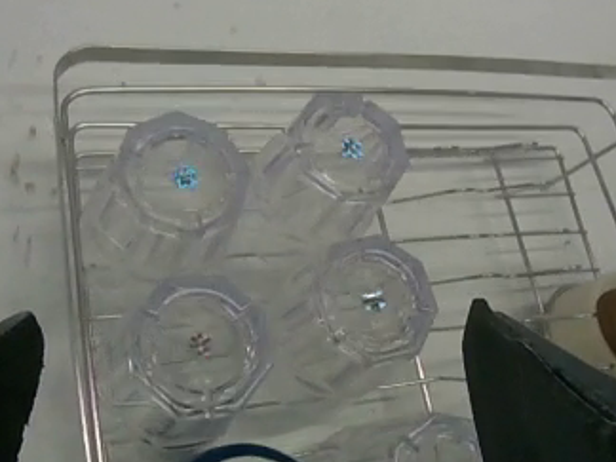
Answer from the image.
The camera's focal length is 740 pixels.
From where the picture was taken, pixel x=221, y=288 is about 336 millimetres away.
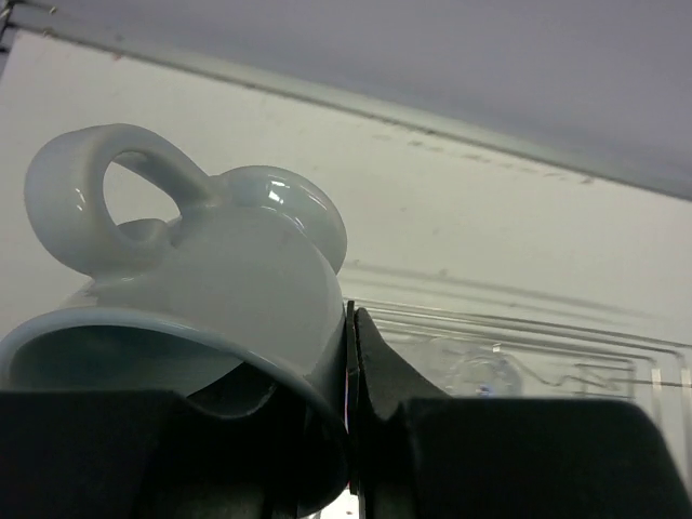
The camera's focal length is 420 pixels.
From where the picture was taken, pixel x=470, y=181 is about 493 millimetres away.
